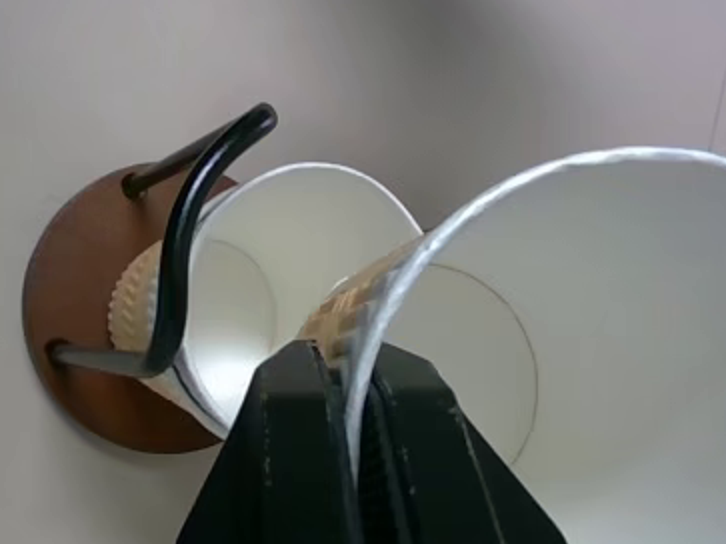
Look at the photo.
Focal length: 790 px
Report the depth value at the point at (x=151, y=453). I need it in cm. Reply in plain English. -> Estimated at 27.7 cm.
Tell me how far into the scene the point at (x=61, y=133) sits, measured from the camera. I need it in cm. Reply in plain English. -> The camera is 26.9 cm from the point at (x=61, y=133).
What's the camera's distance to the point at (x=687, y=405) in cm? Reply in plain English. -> Approximately 11.7 cm.
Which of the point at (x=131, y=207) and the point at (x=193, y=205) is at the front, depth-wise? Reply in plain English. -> The point at (x=193, y=205), I think.
